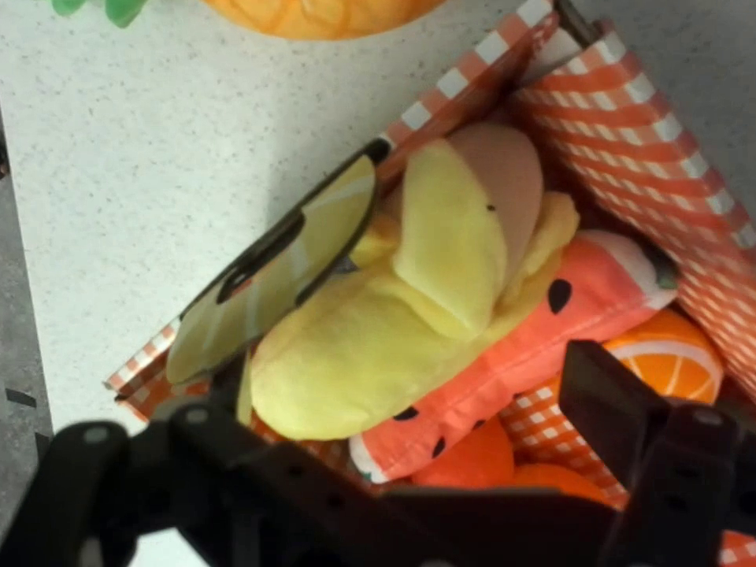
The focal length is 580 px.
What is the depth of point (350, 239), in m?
0.12
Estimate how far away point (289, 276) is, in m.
0.13
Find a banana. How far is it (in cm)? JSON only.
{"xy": [351, 353], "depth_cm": 17.1}
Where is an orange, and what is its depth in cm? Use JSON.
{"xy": [672, 358], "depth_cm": 20.3}
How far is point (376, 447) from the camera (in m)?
0.23
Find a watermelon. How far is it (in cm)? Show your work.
Pixel: (517, 360)
Endpoints: (351, 448), (650, 252)
Apparent span = √((650 − 351)² + (448 − 252)²) = 358 px
True span ≈ 13.0 cm
Distance = focal length × true span ÷ apparent span = 580 × 13.0 ÷ 358 = 21.1 cm
